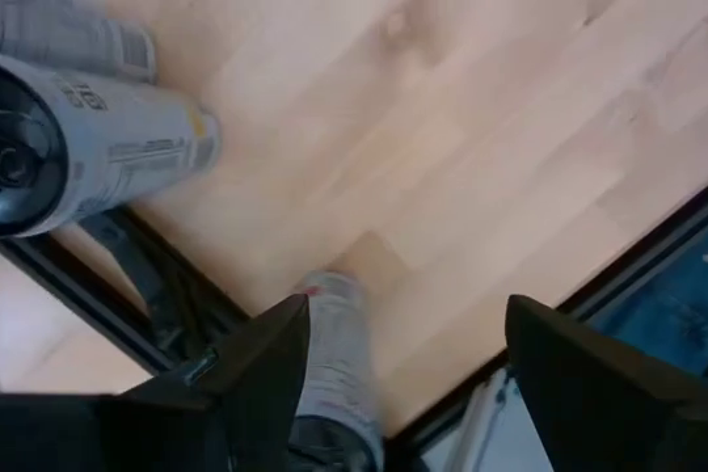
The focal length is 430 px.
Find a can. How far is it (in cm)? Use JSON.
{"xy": [60, 143], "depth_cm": 12.7}
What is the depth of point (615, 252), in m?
0.324
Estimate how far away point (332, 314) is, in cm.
24.0
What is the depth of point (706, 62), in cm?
29.1
